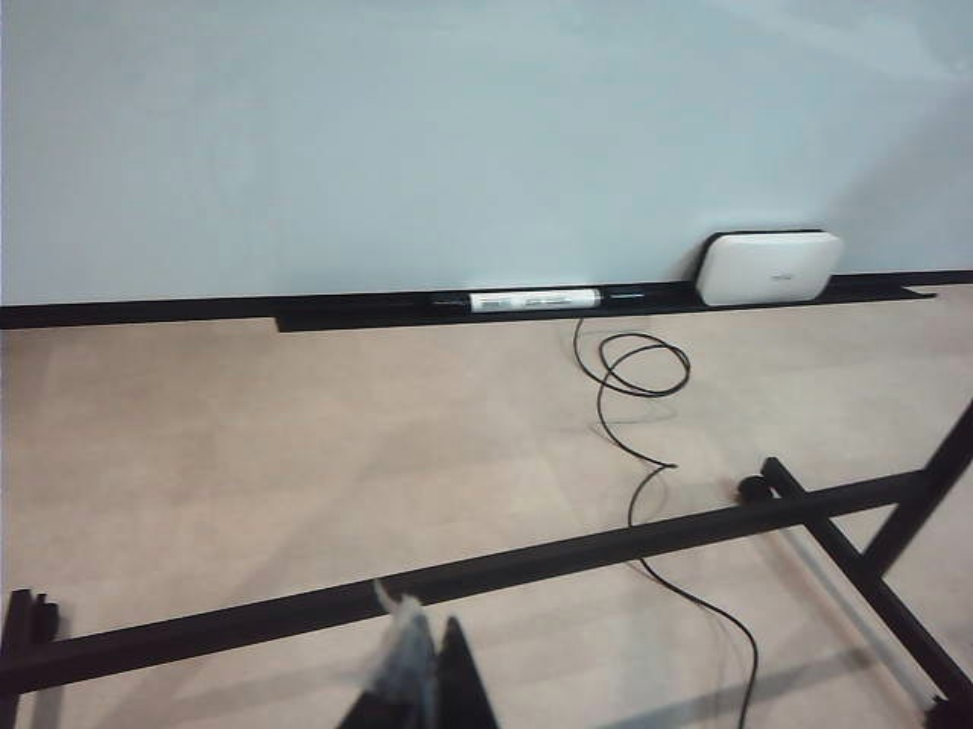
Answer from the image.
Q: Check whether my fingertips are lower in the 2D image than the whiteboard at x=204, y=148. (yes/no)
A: Yes.
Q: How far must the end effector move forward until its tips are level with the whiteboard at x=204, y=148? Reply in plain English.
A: For the fingertips to be even with the whiteboard at x=204, y=148, the arm must advance 349 mm.
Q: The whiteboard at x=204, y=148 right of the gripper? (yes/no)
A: no
